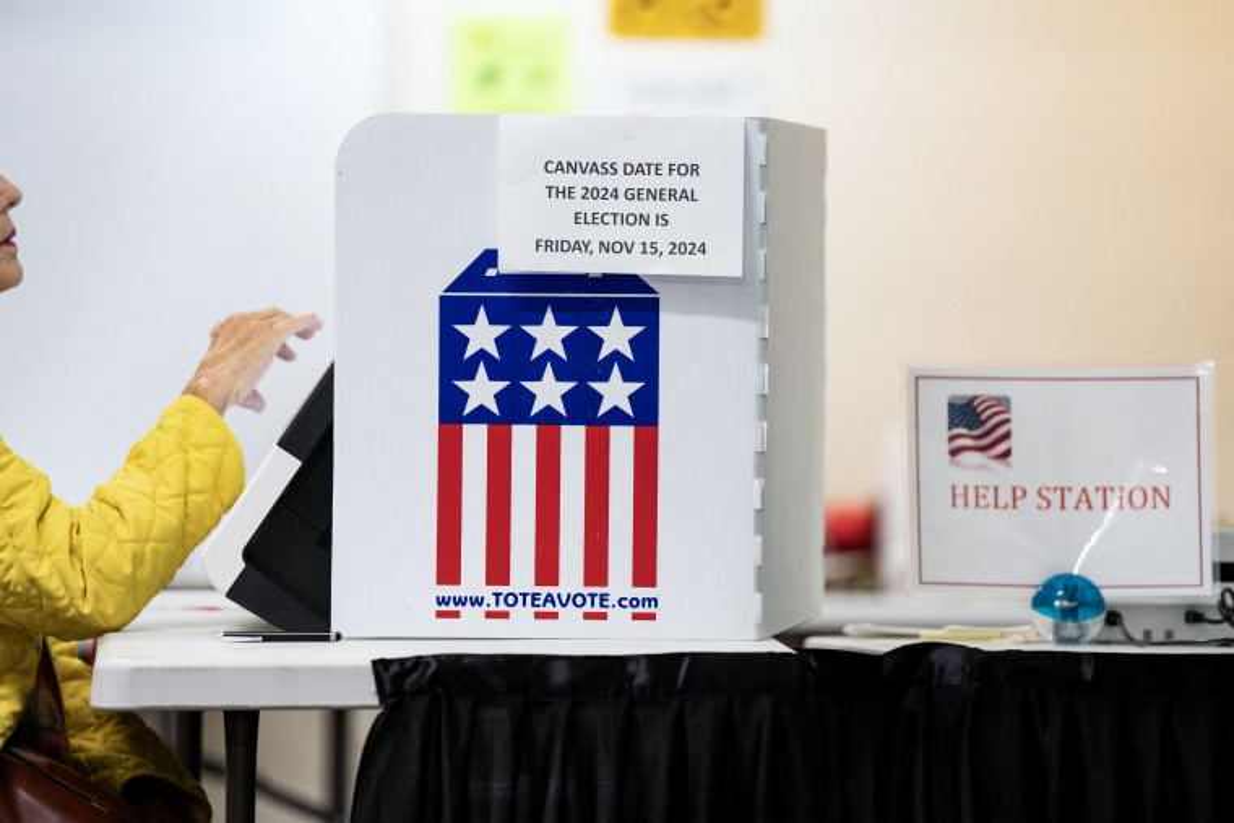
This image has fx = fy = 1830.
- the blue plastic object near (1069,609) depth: 2.03 m.
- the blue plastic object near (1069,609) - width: 0.08 m.
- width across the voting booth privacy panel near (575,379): 0.51 m.
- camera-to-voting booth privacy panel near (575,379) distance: 1.94 m.
